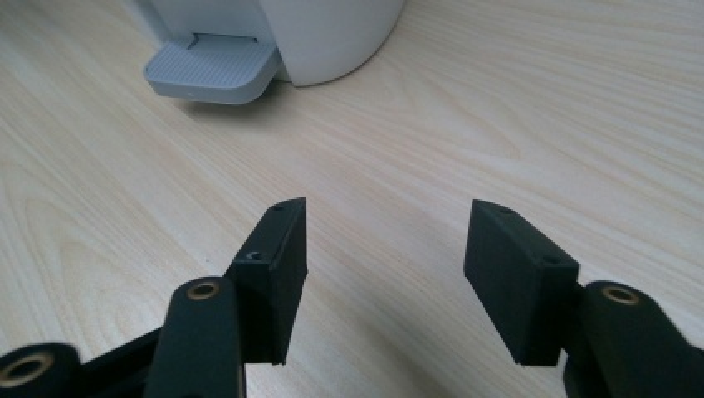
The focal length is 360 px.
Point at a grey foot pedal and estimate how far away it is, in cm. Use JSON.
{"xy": [206, 68], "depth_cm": 18.4}
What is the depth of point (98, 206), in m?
0.18
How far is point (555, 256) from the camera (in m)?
0.07
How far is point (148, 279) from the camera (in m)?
0.16
